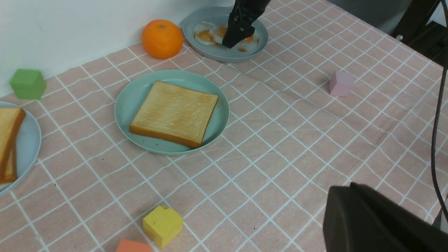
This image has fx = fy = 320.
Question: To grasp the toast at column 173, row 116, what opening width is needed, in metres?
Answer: 0.118

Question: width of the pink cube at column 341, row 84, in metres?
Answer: 0.049

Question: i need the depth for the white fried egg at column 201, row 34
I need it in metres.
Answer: 0.704

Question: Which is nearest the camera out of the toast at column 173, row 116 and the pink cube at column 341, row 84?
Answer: toast

